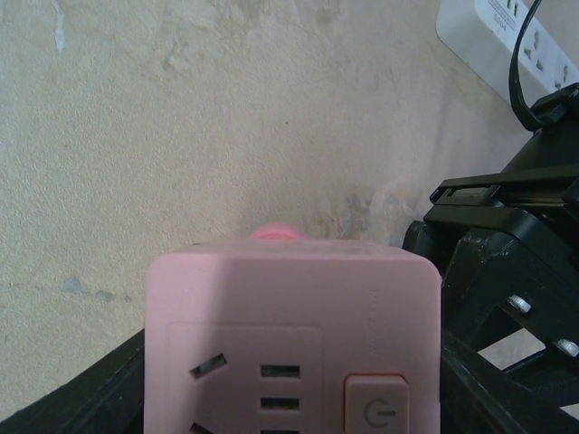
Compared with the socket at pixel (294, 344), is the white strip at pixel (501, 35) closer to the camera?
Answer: No.
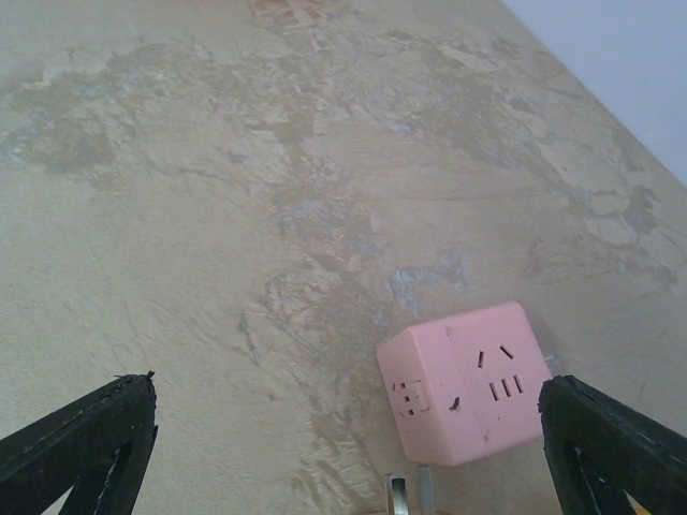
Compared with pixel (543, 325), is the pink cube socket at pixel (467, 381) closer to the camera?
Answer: Yes.
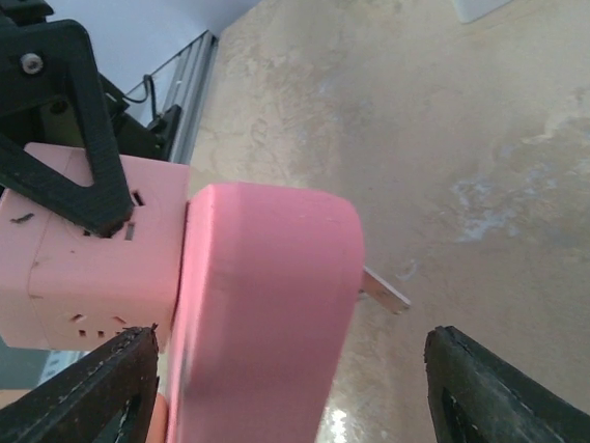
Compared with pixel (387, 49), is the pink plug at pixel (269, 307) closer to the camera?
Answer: Yes.
